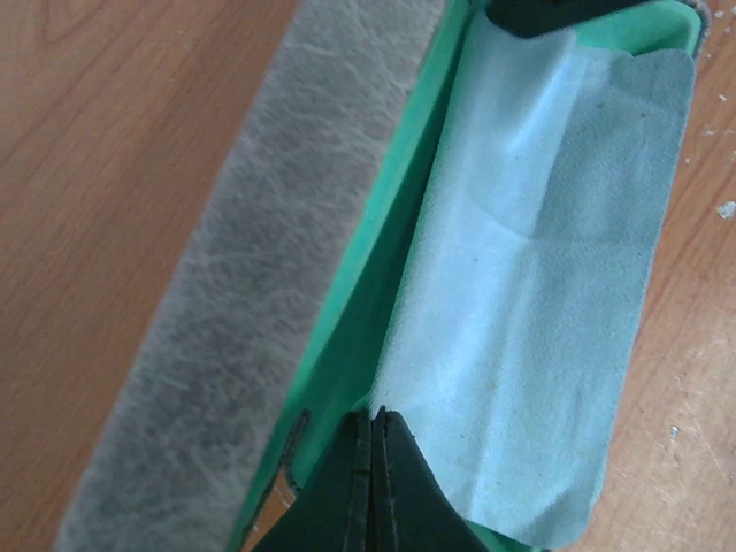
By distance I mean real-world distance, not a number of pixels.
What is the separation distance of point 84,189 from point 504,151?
12.8 centimetres

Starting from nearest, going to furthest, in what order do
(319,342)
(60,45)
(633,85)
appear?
(319,342), (633,85), (60,45)

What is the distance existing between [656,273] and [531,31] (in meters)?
0.08

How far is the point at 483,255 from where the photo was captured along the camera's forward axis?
0.386 feet

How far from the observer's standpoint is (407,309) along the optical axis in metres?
0.10

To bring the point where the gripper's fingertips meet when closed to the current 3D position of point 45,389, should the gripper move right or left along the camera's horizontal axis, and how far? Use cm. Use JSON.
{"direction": "left", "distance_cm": 9.5}

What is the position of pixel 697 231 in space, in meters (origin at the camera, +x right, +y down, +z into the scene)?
(0.098, -0.013, 0.130)

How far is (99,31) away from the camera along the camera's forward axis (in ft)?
0.49

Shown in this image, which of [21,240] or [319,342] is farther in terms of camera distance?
[21,240]

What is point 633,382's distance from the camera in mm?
124

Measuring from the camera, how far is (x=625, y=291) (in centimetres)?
10.9

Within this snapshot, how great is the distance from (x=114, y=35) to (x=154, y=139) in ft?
0.14

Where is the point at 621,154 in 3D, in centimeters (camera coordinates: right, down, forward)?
(7.0, -3.3, 12.2)

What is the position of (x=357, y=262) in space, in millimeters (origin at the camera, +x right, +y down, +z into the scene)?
(-2, -4, 109)

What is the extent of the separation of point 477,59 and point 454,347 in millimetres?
75

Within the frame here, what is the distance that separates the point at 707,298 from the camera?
0.416 feet

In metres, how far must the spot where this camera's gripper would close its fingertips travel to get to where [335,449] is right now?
0.02

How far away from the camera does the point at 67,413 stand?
0.425ft

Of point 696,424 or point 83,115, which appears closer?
point 696,424

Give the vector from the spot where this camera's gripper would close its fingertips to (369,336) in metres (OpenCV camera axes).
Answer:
(0.000, -0.020, 0.017)

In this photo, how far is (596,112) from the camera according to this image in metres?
0.13

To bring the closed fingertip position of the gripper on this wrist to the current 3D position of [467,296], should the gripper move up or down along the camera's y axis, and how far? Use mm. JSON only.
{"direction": "up", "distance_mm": 30}

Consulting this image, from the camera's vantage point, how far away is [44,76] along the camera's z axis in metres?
0.15

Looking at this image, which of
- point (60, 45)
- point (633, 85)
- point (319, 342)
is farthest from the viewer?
point (60, 45)

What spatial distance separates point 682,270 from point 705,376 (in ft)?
0.10
